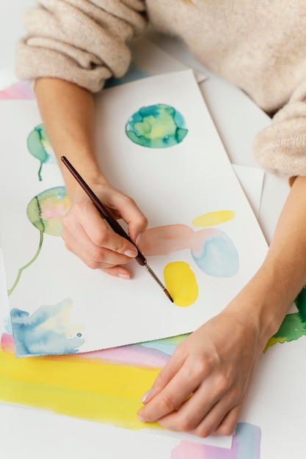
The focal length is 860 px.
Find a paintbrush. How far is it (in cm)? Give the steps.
Pixel: (112, 222)
Opposite edges: (62, 156), (172, 301)
Size in pixels = √((172 − 62)² + (301 − 156)²) = 182 px
True size ≈ 17.0 cm
Distance from the camera = focal length × true size / size in pixels = 860 × 17.0 / 182 = 80.3 cm
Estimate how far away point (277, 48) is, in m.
0.89
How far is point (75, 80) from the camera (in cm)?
93.0
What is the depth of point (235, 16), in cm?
89.1
